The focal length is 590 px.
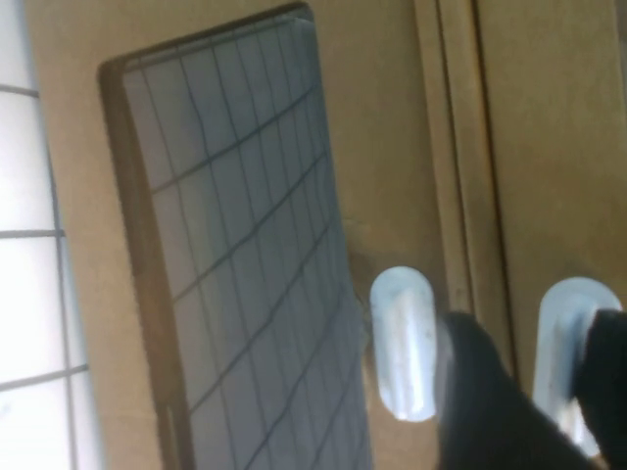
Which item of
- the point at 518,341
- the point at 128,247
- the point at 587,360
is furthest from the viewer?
the point at 128,247

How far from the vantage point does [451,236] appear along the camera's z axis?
5.63 inches

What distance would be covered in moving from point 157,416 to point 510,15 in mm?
162

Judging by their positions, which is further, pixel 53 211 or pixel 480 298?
pixel 53 211

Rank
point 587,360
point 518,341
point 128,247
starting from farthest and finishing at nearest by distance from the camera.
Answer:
point 128,247 → point 518,341 → point 587,360

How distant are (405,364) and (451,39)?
3.12 inches

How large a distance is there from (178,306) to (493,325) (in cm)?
10.6

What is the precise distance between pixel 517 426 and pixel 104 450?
0.605 ft

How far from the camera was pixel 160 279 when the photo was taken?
0.653 ft

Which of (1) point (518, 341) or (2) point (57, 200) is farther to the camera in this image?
(2) point (57, 200)

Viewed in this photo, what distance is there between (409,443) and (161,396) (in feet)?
0.290

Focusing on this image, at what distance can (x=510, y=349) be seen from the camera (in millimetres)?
140

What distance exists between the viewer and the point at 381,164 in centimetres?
15.0

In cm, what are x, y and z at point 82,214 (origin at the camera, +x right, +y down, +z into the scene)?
(-7.8, -0.9, 20.7)

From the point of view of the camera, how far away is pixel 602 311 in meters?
0.115

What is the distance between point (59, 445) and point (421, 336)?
138mm

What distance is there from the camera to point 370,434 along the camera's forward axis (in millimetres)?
164

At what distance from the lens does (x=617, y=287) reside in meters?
0.127

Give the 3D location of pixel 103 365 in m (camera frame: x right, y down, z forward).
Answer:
(-0.072, 0.044, 0.212)

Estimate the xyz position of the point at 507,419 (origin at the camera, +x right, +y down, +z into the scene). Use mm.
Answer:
(26, 23, 76)

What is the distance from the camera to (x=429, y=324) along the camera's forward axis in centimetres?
15.0

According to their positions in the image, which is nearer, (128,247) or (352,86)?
(352,86)

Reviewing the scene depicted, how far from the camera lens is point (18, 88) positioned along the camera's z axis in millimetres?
210
